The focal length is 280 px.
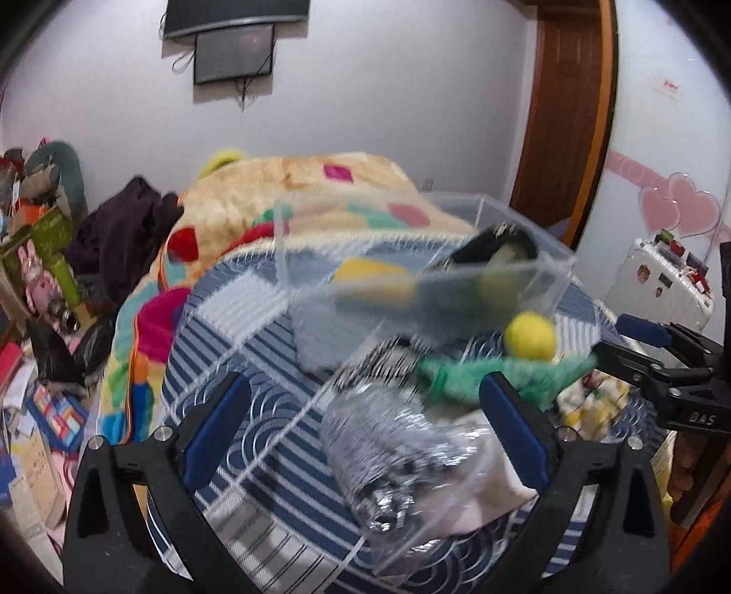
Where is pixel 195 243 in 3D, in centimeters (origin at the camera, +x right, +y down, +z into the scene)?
(-36.6, -11.2, 51.7)

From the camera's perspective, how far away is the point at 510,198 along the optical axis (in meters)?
2.09

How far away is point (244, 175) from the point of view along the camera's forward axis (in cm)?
65.7

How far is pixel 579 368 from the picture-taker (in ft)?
0.40

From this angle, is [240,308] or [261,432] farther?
[240,308]

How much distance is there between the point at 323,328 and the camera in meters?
0.16

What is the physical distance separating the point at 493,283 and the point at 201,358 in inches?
8.74

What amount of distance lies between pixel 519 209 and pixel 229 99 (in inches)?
87.27

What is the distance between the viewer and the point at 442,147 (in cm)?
167.1

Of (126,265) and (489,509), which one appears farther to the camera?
(126,265)

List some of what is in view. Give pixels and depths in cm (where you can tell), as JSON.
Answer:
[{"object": "silver scrunchie", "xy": [379, 453], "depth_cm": 10.6}, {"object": "green cloth", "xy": [463, 379], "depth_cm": 13.5}, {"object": "clear bin", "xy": [544, 270]}]

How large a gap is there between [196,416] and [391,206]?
28.6 cm

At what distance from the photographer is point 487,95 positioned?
4.917 feet

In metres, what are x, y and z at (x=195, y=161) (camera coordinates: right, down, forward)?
(-0.883, -0.693, 1.143)

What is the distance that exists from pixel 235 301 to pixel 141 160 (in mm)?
1462

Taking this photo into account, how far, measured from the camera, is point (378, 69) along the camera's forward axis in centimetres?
119.4

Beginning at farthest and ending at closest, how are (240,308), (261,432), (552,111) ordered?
1. (552,111)
2. (240,308)
3. (261,432)

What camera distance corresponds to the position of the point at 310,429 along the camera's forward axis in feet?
0.51
